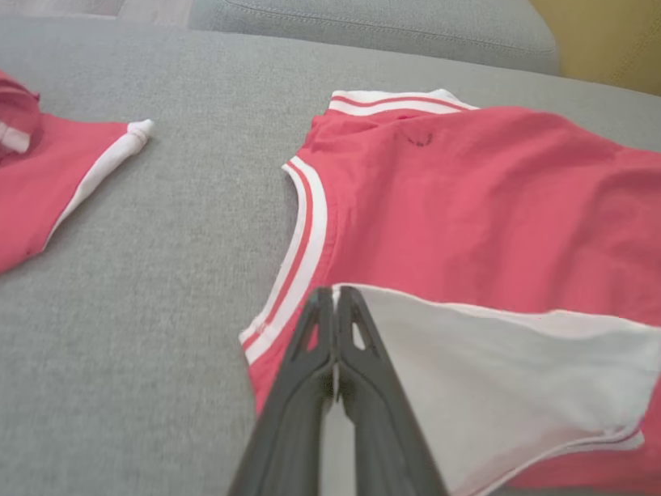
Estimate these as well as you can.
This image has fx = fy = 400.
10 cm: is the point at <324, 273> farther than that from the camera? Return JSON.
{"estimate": true}
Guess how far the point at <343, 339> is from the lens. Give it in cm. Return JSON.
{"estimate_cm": 8.5}
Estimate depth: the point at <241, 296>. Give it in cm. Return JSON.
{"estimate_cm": 20.8}
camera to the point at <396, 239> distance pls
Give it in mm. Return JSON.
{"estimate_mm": 229}
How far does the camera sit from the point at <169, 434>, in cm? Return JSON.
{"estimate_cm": 16.9}
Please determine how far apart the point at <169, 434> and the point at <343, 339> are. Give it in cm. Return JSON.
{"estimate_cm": 12.8}
